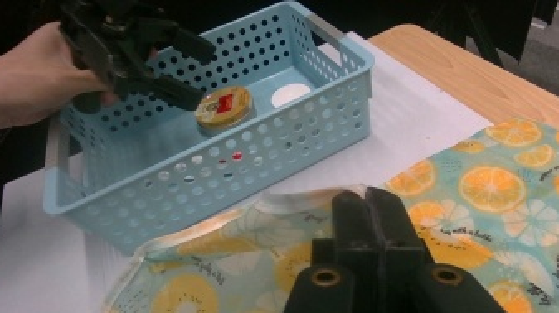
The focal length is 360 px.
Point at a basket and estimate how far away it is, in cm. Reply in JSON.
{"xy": [160, 176], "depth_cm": 28.7}
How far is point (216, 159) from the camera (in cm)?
30.1
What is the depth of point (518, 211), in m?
0.282
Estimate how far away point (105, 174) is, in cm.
39.0
